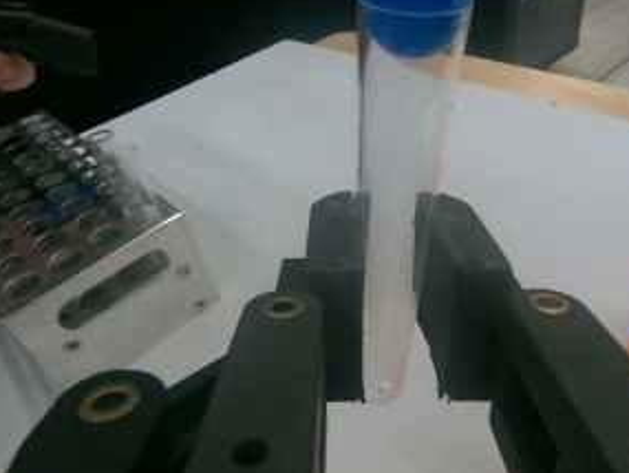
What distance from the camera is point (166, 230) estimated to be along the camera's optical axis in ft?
0.906

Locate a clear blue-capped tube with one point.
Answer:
[404,182]

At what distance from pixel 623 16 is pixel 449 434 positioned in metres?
2.750

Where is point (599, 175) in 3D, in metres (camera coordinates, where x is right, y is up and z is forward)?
(0.216, 0.046, 0.348)

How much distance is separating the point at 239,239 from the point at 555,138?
27.6 cm

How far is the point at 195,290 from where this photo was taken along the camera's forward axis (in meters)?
0.306

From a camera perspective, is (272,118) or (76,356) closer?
(76,356)

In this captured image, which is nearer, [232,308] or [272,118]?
[232,308]

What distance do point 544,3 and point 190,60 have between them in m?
1.256

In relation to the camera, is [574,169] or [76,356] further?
[574,169]

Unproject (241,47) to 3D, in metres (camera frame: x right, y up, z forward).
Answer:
(-0.164, 0.431, 1.111)

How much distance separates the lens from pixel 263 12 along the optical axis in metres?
1.118

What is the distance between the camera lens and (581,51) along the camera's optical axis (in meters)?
2.009

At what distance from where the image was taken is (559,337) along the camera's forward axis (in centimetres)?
6.2

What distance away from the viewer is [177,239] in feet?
0.926

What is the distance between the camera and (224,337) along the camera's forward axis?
299 millimetres

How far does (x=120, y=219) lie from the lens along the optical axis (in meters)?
0.281

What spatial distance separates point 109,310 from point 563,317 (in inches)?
10.03
